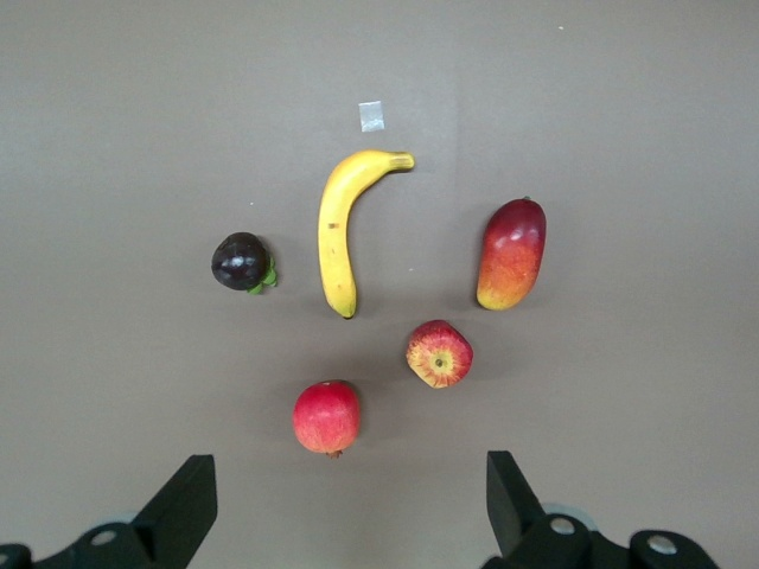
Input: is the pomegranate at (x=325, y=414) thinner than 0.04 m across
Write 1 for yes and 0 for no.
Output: 0
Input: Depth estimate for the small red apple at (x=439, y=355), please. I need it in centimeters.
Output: 47.9 cm or so.
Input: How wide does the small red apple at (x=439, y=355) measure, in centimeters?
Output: Looks like 7.1 cm.
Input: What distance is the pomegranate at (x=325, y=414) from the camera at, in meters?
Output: Close to 0.493 m.
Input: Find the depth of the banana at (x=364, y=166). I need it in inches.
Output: Depth: 18.5 in.
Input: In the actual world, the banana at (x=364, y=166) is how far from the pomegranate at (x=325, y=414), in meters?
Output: It comes to 0.264 m.
